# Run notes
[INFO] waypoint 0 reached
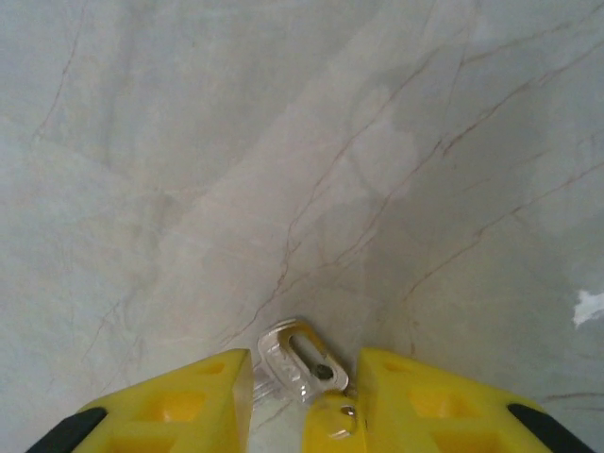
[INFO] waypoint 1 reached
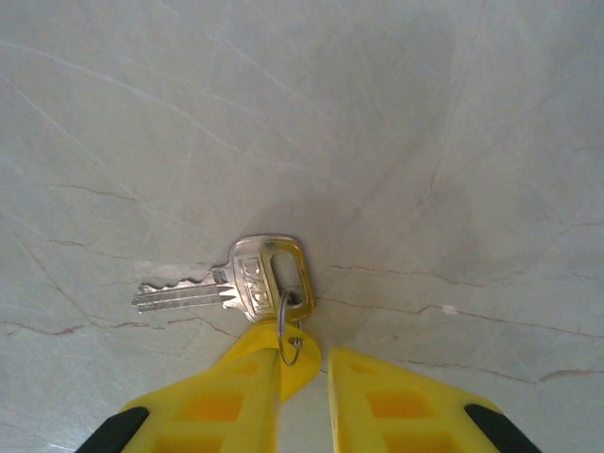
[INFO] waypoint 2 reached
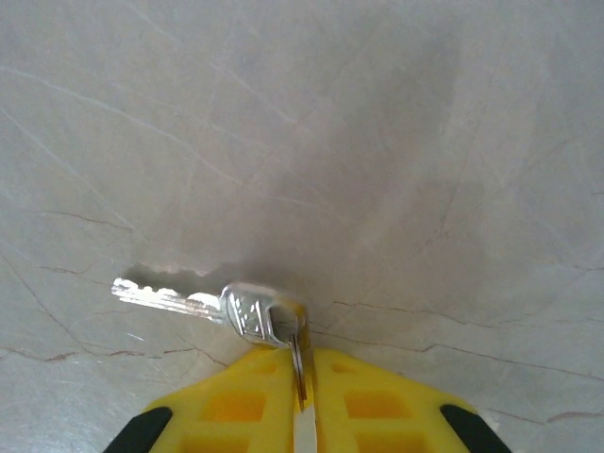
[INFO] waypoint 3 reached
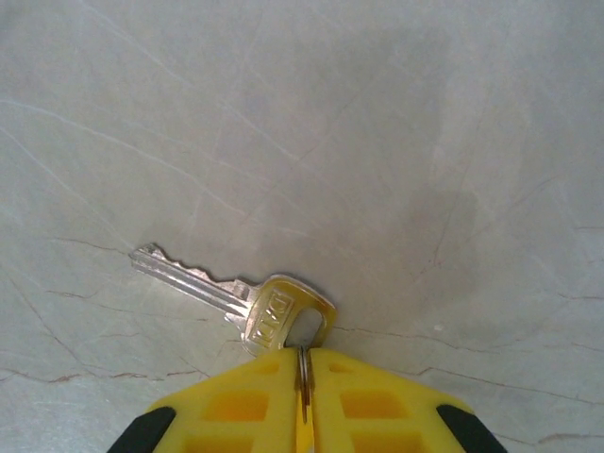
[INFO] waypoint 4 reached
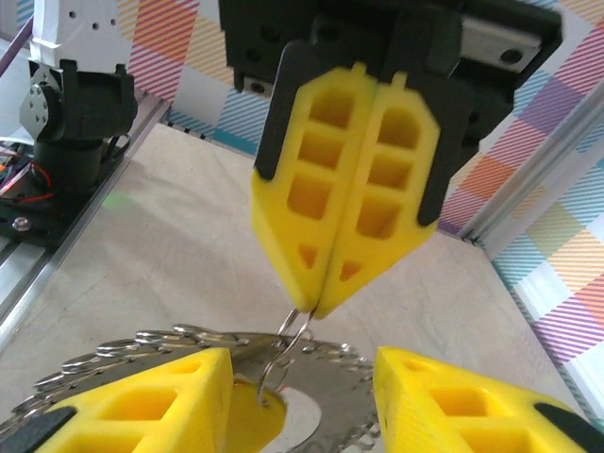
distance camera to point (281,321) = 16.2 inches
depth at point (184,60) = 25.0 inches
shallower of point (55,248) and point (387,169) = point (387,169)
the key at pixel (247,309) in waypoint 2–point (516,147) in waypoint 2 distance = 2.6 inches
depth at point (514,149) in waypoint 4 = 29.9 inches
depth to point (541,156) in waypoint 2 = 2.7 inches
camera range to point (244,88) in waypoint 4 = 5.6 inches
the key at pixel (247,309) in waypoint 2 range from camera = 3.6 inches
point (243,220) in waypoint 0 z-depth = 3.7 inches
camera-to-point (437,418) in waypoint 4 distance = 2.3 inches
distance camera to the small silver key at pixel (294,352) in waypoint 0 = 3.9 inches
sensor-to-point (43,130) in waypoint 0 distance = 4.4 inches
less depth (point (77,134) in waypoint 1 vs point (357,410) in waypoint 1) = point (357,410) in waypoint 1
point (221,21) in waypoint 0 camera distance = 3.2 inches
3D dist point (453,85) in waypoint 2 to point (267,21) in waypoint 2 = 1.4 inches
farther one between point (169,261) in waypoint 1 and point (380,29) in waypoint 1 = point (169,261) in waypoint 1
